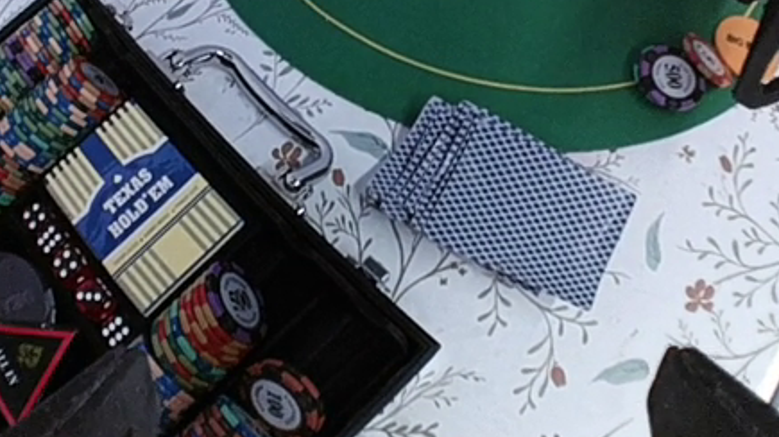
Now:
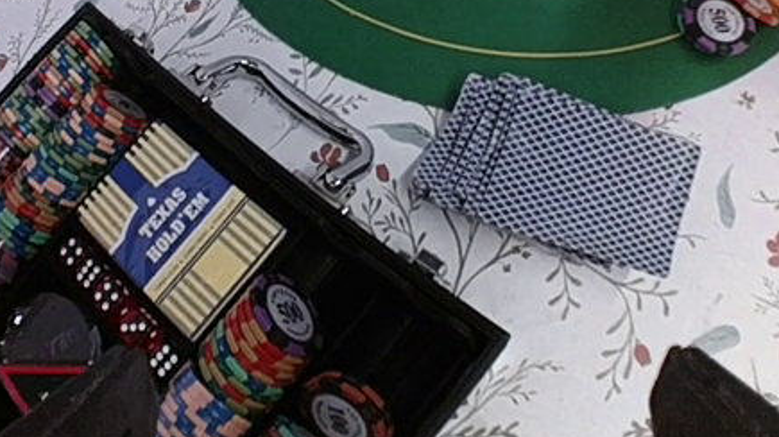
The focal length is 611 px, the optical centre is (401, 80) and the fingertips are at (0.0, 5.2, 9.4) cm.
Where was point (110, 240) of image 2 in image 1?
[74, 211]
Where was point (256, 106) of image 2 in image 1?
[225, 96]
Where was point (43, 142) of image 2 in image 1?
[18, 107]
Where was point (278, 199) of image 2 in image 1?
[239, 192]
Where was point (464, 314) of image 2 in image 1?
[401, 321]
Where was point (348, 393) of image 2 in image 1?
[287, 381]
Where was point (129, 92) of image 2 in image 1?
[105, 67]
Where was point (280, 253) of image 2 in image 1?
[235, 243]
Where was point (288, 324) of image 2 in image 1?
[237, 311]
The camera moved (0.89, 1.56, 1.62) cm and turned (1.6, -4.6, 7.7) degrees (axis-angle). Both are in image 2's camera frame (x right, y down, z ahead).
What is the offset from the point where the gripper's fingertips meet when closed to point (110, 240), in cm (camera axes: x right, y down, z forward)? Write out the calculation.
Match in image 1: (74, 211)
Lens distortion: too large to triangulate
Depth ≈ 25.7 cm
Right of the camera ≈ -13.6 cm
Down from the camera ≈ 7.5 cm
Offset = (right, down, depth) - fingertips = (-13.6, 7.5, 25.7) - (0.0, 5.2, 9.4) = (-13.6, 2.3, 16.3) cm
Between the fingers? no
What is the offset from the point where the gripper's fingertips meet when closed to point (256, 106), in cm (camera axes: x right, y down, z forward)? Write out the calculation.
Match in image 1: (225, 96)
Lens distortion: too large to triangulate
Depth ≈ 31.7 cm
Right of the camera = (x - centre x) × depth / focal length = (256 - 401) × 31.7 / 611 = -7.5 cm
Down from the camera = (y - centre y) × depth / focal length = (106 - 80) × 31.7 / 611 = 1.3 cm
Offset = (right, down, depth) - fingertips = (-7.5, 1.3, 31.7) - (0.0, 5.2, 9.4) = (-7.5, -3.9, 22.3) cm
Between the fingers? no
